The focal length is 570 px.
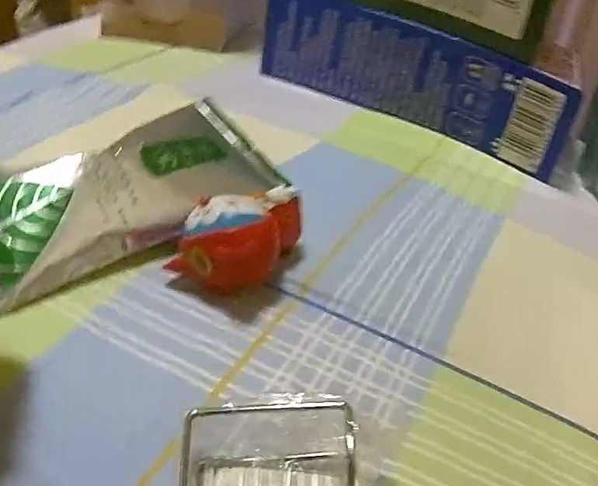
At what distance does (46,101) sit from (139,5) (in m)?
0.18

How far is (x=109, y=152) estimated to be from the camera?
11.19 inches

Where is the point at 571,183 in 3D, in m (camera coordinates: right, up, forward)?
(0.247, 0.065, 0.493)

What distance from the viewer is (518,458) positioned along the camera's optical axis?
22.5 cm

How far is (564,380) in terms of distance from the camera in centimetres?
27.3

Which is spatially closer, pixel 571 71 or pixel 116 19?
pixel 571 71

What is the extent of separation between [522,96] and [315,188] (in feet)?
0.68

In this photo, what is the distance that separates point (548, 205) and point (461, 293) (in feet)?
0.57

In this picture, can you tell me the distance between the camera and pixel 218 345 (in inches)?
9.67

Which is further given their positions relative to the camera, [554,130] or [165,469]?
[554,130]

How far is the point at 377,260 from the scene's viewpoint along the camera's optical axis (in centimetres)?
32.3

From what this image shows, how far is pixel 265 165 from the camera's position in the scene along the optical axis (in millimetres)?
352

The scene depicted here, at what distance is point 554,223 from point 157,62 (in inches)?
14.74

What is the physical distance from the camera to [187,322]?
25.3 centimetres

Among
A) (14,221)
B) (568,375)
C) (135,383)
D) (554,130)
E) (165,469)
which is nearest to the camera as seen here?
(165,469)

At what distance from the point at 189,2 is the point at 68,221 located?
1.224 ft

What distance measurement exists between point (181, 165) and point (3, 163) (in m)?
0.14

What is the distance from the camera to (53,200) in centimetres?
25.7

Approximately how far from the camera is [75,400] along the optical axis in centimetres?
20.6

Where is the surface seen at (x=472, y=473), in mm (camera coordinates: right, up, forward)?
(72, -89, 214)

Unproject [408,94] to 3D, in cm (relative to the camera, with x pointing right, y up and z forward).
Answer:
(9.5, 13.1, 49.1)

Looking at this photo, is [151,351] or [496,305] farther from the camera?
[496,305]

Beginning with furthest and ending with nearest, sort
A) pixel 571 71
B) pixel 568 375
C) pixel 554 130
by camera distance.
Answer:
1. pixel 571 71
2. pixel 554 130
3. pixel 568 375
